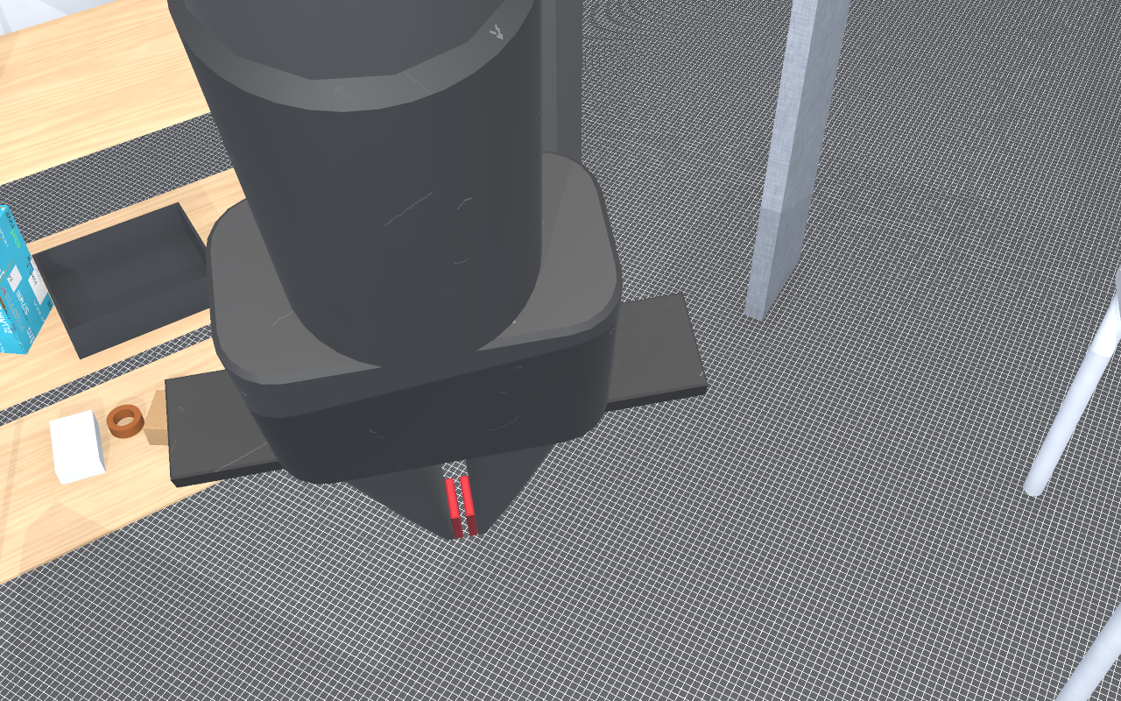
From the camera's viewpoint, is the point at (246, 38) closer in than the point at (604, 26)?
yes

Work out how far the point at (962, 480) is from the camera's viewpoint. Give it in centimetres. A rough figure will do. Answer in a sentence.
I'd say 173 centimetres.

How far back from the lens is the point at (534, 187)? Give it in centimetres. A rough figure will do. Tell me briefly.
About 18 centimetres from the camera.

